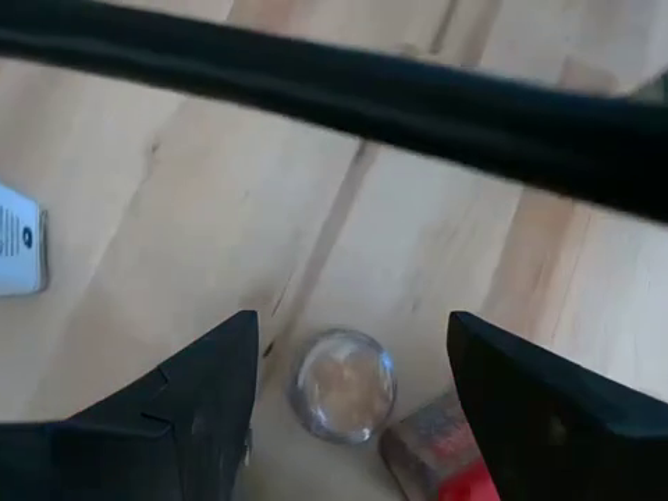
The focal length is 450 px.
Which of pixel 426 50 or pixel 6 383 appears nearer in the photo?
pixel 6 383

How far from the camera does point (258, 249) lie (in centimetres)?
21.6

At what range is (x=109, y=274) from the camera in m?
0.205

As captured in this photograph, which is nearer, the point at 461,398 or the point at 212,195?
the point at 461,398

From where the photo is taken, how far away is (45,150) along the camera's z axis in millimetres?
211

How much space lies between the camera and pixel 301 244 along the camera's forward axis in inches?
8.64

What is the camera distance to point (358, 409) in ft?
0.497

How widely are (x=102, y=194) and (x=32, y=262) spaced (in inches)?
1.74

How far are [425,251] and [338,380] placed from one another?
3.80 inches

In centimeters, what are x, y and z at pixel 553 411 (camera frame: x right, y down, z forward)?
(3.2, 2.4, 6.7)

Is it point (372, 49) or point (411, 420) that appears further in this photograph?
point (372, 49)

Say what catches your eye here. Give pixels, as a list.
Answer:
- clear-lidded jar [343,386]

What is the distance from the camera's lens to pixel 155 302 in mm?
206

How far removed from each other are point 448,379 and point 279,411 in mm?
82

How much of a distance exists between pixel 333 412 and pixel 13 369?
0.150m

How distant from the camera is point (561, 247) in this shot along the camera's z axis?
23.7cm

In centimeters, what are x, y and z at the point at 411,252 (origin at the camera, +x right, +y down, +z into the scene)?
(3.8, 0.1, 22.6)

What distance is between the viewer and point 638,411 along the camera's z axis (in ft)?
0.204
